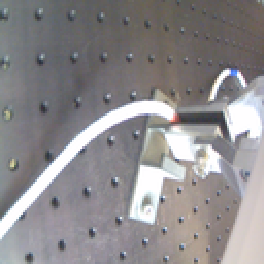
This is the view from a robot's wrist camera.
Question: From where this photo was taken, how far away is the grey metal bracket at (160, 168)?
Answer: 6.5 inches

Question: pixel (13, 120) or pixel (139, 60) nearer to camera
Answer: Pixel (13, 120)

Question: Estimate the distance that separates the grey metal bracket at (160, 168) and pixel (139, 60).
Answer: 2.8 inches

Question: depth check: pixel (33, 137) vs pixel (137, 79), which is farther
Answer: Pixel (137, 79)

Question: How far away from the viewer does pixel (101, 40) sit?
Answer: 6.5 inches

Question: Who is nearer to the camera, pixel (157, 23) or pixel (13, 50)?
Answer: Pixel (13, 50)

